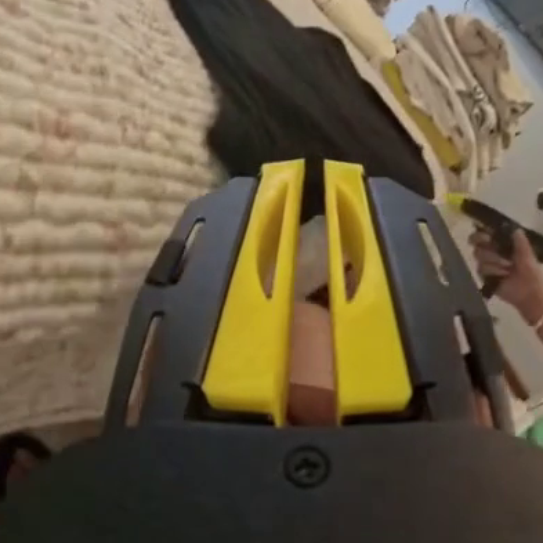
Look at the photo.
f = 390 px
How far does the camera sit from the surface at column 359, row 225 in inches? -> 3.8 inches
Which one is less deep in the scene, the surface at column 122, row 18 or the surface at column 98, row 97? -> the surface at column 98, row 97
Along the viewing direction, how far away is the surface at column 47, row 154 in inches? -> 4.6 inches
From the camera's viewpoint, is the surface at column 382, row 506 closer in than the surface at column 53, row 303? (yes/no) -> yes
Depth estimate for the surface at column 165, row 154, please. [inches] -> 6.5 inches
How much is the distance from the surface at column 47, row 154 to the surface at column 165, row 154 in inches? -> 2.3 inches
